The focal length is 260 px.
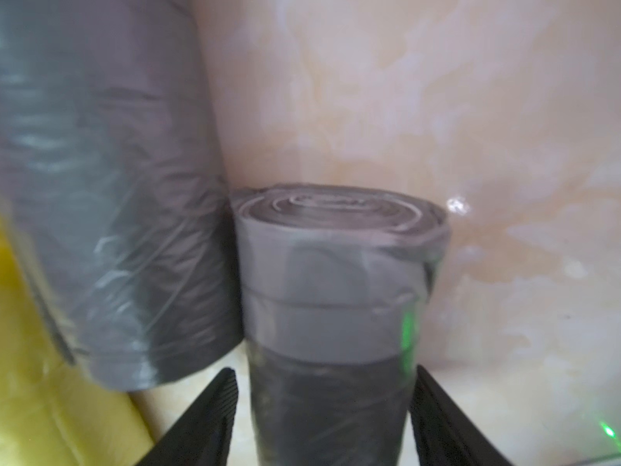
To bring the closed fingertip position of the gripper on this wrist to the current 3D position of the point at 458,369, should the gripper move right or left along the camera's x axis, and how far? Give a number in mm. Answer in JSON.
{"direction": "right", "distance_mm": 54}

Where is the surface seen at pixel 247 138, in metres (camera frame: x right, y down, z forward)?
(-0.019, -0.027, 0.081)

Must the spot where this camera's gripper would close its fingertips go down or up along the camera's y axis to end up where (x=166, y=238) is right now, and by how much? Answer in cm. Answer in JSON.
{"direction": "up", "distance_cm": 5.0}

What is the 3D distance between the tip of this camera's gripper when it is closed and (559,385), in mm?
91

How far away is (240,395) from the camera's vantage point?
0.391ft

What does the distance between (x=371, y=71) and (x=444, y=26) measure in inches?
0.80

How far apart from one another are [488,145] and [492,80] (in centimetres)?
1.5

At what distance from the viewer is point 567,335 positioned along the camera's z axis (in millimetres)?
89

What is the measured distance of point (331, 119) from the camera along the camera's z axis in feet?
0.252

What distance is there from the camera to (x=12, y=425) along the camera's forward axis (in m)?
0.077

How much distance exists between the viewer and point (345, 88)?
0.074 metres

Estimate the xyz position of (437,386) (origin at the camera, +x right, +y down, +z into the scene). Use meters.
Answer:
(0.039, 0.044, 0.079)

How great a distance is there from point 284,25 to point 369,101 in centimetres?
3.0

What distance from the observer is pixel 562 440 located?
10.4 centimetres

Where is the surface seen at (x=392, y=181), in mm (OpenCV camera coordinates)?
(26, -15, 80)

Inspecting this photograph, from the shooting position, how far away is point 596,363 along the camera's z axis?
0.091m

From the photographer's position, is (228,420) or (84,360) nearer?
(84,360)

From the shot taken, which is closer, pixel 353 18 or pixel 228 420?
pixel 353 18

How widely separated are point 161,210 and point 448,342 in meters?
0.101

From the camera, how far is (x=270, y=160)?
0.083 m

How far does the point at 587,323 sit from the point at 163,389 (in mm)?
172

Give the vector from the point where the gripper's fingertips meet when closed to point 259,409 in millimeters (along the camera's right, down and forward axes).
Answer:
(-17, -8, -27)

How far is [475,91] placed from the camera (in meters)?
0.070

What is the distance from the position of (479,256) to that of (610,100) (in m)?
0.050
